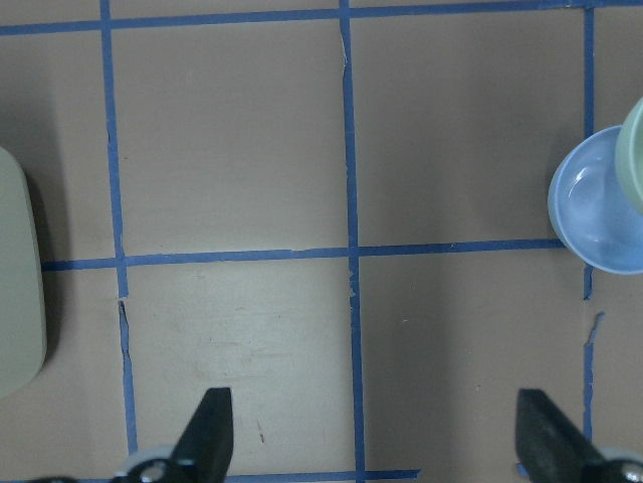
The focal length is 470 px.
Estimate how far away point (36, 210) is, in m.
0.489
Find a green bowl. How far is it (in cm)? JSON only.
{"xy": [628, 161], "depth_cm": 36.5}
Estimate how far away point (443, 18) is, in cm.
46.6
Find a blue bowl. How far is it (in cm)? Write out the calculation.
Pixel: (597, 223)
Endpoints: (578, 146), (609, 271)
Apparent size = sqrt((609 - 578)^2 + (271 - 146)^2) = 129 px
True size: about 11.8 cm
Distance = focal length * true size / apparent size = 470 * 11.8 / 129 = 43.0 cm
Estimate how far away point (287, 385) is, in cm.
49.7
